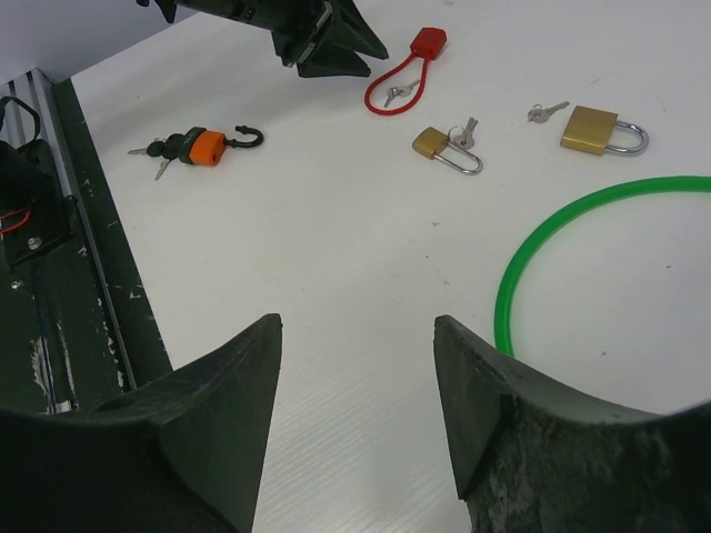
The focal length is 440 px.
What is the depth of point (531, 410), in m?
0.069
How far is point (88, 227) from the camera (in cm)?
49.3
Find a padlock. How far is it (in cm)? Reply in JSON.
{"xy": [589, 130], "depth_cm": 40.4}
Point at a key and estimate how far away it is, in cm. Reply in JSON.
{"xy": [539, 113], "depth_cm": 44.2}
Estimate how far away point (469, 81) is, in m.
0.488
